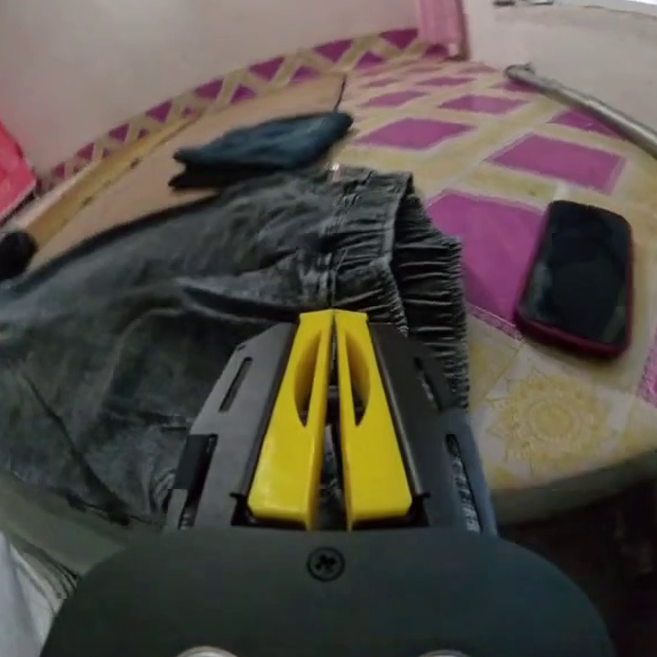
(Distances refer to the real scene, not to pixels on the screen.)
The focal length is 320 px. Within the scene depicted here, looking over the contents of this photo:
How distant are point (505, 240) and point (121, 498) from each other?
1.215 feet

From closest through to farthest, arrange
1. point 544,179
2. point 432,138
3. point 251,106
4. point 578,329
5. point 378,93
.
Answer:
point 578,329 → point 544,179 → point 432,138 → point 378,93 → point 251,106

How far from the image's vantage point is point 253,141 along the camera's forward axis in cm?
48.3

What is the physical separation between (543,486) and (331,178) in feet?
1.210

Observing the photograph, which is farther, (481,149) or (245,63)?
(245,63)

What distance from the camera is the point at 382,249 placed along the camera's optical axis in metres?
0.223

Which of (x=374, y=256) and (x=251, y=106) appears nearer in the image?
(x=374, y=256)

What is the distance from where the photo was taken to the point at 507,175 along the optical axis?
33.1cm

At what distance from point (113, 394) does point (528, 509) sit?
30.7cm

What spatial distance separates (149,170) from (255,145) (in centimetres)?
60.6

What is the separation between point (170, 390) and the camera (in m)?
0.231

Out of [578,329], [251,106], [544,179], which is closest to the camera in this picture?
[578,329]

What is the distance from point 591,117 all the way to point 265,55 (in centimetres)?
168.2

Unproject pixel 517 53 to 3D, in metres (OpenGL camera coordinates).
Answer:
(0.616, 0.884, -0.700)

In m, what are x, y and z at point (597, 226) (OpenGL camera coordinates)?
(0.236, 0.086, -0.216)

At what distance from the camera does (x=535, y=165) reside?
0.337 meters

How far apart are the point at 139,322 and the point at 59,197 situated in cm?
178.3

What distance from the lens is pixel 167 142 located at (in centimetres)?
116.0

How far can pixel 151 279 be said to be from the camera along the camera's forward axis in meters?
0.350

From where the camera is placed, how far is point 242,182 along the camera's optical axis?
0.452 meters

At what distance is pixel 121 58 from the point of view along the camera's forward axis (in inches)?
51.31

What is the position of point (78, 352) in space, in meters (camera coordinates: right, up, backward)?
(-0.268, -0.029, -0.285)

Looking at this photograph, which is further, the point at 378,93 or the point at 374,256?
the point at 378,93
